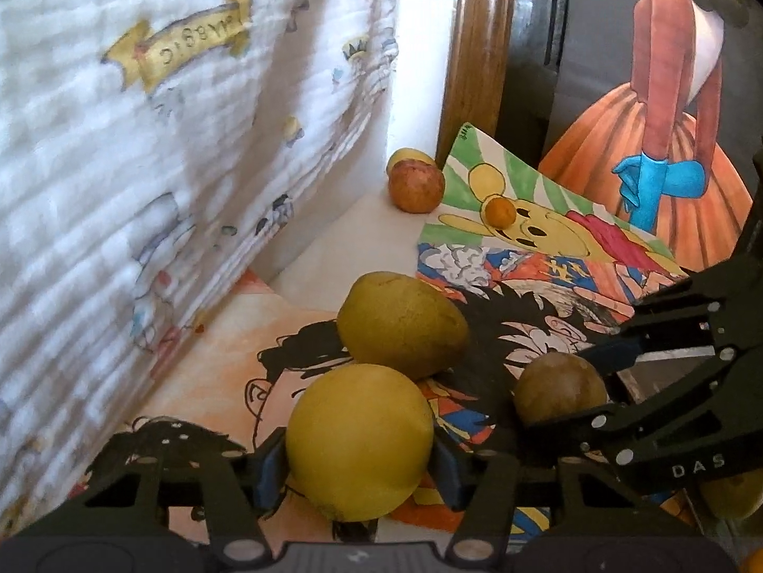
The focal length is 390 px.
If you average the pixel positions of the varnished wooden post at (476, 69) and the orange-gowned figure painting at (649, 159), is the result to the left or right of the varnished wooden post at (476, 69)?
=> Right.
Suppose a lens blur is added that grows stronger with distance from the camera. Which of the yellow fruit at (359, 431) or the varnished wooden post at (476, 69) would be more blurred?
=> The varnished wooden post.
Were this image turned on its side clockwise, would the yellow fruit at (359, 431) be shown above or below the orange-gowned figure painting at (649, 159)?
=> Above.
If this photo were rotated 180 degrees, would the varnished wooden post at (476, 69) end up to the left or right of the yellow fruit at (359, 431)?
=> Left.
